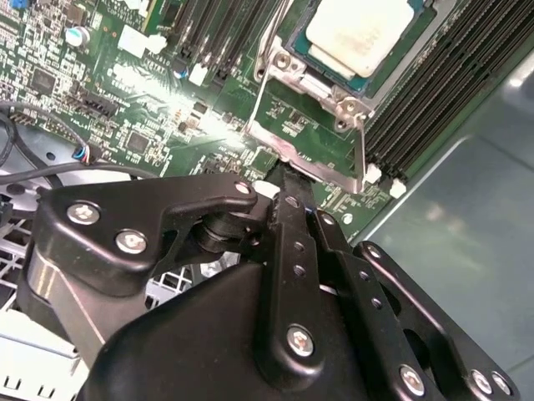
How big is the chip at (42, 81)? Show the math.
Real size ≈ 1.3 cm
Endpoints: (39, 93), (46, 72)
Apparent size = √((46 − 39)² + (93 − 72)²) = 22 px
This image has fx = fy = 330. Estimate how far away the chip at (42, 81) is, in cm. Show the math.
Distance from the camera = focal length × real size ÷ apparent size = 330 × 1.3 ÷ 22 = 19.5 cm
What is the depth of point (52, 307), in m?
0.07
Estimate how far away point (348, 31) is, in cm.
16.4
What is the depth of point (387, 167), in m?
0.20
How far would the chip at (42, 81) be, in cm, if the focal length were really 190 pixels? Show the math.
Distance from the camera = focal length × real size ÷ apparent size = 190 × 1.3 ÷ 22 = 11.2 cm
